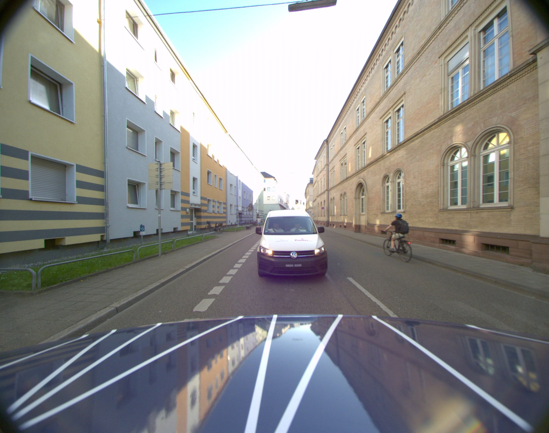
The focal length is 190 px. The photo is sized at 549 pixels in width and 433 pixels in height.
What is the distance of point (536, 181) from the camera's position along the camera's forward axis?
5.40m

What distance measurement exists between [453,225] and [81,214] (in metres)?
14.5

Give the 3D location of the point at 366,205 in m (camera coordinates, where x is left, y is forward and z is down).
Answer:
(-7.86, 16.66, -1.15)

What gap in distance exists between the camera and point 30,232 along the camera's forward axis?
17.9 feet

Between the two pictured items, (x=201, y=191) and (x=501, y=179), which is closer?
(x=501, y=179)

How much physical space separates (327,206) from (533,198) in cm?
2569

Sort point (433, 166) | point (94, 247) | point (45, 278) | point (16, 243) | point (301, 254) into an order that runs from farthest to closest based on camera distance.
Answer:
point (433, 166) → point (94, 247) → point (16, 243) → point (45, 278) → point (301, 254)

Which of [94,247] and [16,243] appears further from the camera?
[94,247]

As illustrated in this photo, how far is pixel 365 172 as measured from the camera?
55.8 feet

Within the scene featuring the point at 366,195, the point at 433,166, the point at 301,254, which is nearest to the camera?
the point at 301,254

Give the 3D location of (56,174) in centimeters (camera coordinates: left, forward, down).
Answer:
(725, 636, -146)

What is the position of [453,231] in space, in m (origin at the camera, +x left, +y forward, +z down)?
(-7.44, 8.06, 0.52)

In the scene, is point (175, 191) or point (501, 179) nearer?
point (501, 179)

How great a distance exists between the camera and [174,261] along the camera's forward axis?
7092 millimetres

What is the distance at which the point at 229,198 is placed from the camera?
25049 mm

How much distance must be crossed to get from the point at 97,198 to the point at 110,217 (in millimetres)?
938

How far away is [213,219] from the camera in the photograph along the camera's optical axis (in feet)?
64.7

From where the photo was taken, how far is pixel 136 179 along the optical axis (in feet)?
31.4

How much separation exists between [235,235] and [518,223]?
1547 cm

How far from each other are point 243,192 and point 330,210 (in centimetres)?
1436

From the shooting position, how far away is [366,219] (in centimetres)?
1665

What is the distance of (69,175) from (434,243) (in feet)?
48.9

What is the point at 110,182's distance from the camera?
8114 mm
